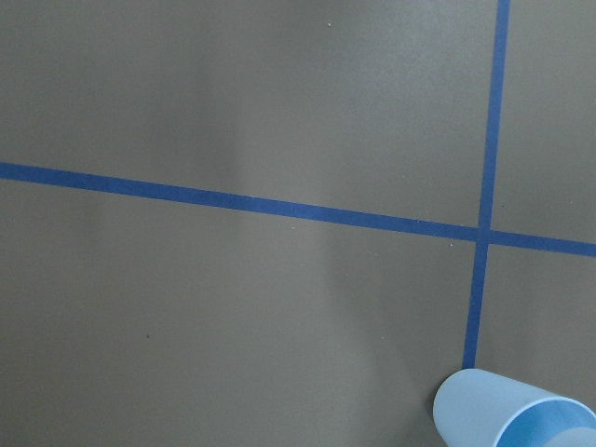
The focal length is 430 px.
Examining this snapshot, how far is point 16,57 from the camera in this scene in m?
0.266

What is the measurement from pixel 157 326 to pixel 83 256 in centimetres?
6.4

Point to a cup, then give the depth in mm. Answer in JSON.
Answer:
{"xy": [507, 410], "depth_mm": 241}

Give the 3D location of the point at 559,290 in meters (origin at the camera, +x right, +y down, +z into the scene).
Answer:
(0.198, 0.049, 0.327)

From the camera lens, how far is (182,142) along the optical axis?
282 mm

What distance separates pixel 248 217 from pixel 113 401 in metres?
0.146

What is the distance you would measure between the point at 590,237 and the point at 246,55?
29.0 cm

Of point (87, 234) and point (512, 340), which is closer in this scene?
point (87, 234)

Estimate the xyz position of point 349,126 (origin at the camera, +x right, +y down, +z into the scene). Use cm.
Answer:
(3.6, -6.9, 30.0)

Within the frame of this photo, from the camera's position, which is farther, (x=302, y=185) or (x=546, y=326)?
(x=546, y=326)

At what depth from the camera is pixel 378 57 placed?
0.994 ft

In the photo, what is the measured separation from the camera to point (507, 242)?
319 mm

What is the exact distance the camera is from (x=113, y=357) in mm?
276

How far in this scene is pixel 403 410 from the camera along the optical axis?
0.307 m

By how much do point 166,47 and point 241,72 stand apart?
5.0cm

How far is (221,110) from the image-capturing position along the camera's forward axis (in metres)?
0.286

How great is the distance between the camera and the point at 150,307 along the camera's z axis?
27.9 cm
